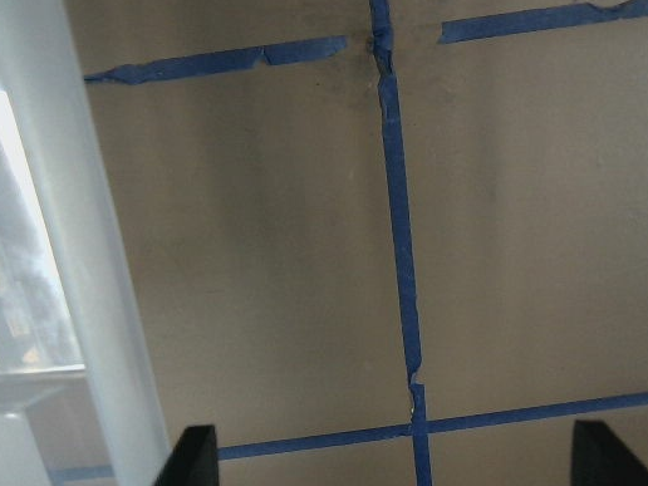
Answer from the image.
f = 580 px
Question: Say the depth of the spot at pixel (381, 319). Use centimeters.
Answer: I'd estimate 34.1 centimeters.

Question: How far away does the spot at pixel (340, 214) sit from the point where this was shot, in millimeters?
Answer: It's roughly 315 millimeters from the lens.

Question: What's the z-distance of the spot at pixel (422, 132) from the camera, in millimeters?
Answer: Maybe 296 millimeters.

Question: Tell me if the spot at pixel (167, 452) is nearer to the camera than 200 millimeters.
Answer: No

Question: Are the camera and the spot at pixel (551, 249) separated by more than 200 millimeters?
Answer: Yes

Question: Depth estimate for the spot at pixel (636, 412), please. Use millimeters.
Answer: Maybe 369 millimeters.

